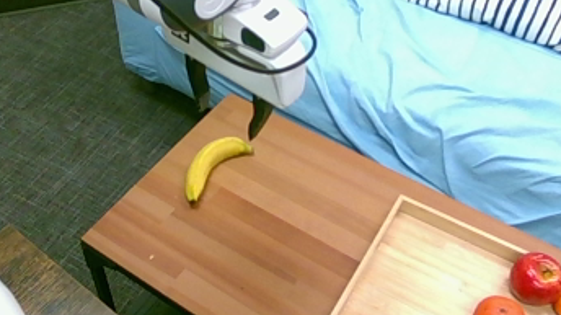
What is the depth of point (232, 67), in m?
0.793
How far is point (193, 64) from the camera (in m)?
0.858
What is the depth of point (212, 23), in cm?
63.0
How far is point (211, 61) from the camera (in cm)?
81.4
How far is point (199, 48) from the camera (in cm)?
81.4
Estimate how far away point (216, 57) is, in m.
0.803
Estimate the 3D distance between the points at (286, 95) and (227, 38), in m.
0.094
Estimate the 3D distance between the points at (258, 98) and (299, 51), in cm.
9.5
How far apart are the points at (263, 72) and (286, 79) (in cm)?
3.7
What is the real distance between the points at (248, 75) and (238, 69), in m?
0.015
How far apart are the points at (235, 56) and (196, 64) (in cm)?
9.1
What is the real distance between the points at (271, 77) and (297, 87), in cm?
3.3
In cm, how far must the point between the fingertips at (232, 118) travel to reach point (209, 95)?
4.4
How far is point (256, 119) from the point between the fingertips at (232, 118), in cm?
6.5
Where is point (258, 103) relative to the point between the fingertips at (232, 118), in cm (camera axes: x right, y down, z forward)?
3.0, -1.5, -8.1
